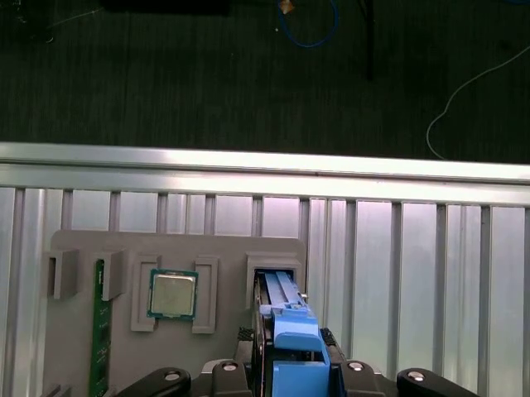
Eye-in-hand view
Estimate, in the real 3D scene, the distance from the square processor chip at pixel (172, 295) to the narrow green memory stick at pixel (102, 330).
Around 5.8cm
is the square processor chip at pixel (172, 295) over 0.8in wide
Yes
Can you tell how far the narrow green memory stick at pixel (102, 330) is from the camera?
Around 24.5cm
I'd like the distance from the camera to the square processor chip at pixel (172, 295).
Around 24.9cm
